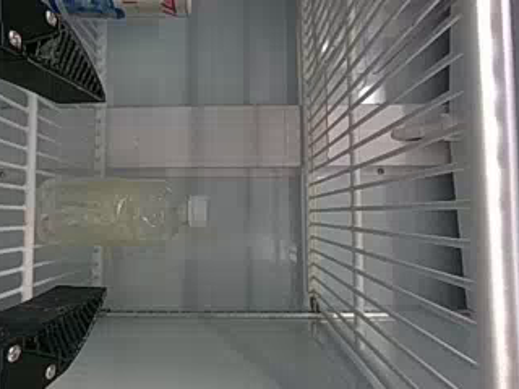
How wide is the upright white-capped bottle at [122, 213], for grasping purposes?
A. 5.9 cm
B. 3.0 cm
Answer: A. 5.9 cm
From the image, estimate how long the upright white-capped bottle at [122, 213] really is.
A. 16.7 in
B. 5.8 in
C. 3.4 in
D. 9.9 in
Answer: B. 5.8 in
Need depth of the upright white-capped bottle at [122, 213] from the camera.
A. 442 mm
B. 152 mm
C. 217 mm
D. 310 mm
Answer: D. 310 mm
